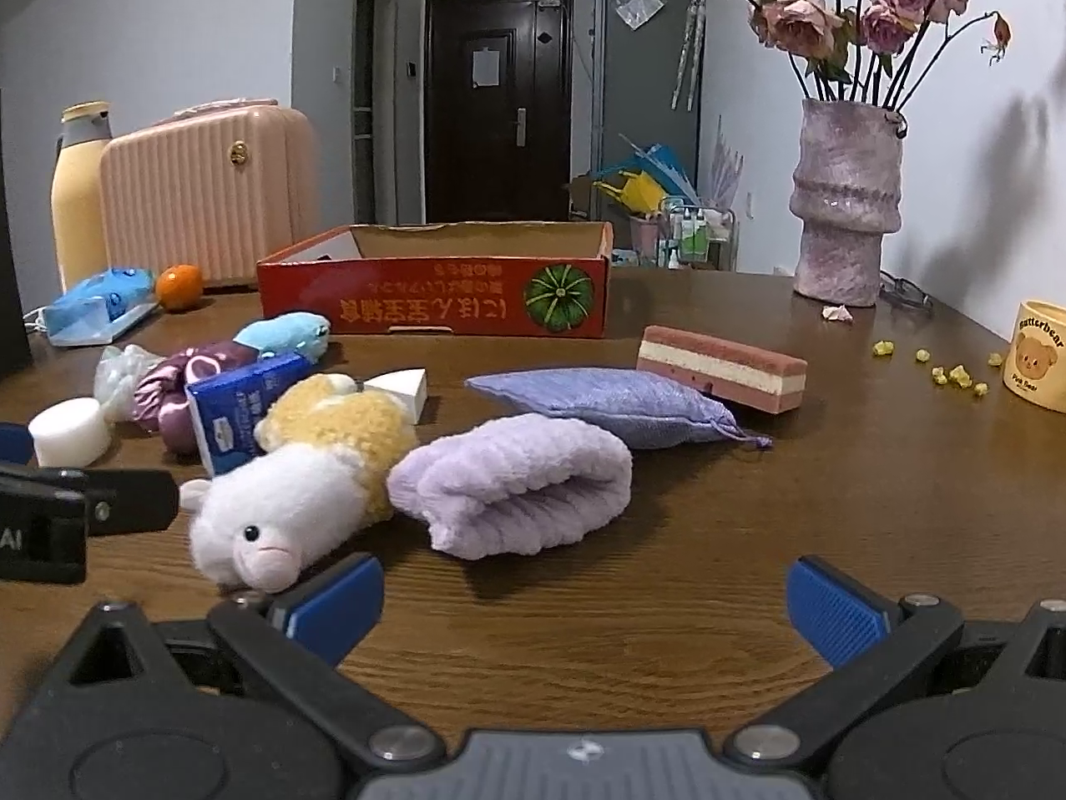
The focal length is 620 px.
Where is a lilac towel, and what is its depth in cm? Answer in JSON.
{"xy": [523, 483], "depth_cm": 24.2}
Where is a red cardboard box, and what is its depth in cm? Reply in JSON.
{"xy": [458, 276], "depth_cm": 51.0}
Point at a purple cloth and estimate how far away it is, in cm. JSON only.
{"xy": [161, 393], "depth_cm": 31.8}
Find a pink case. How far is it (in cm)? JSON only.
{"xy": [217, 186], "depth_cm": 63.8}
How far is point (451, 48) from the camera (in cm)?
426.2
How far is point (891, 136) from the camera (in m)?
0.588
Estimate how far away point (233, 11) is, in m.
2.208
